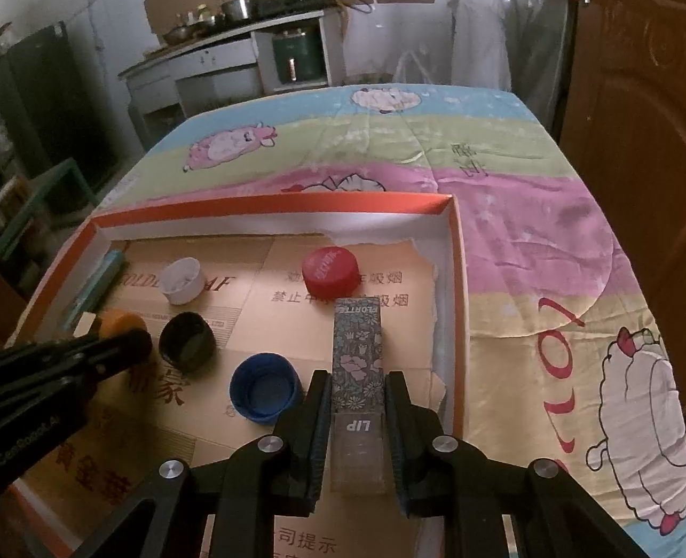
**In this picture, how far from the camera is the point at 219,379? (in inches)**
5.8

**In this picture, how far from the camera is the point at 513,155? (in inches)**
10.1

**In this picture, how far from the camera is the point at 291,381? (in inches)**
5.2

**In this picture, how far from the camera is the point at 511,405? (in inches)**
4.9

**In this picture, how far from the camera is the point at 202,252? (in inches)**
8.5

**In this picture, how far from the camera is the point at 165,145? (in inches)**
16.3

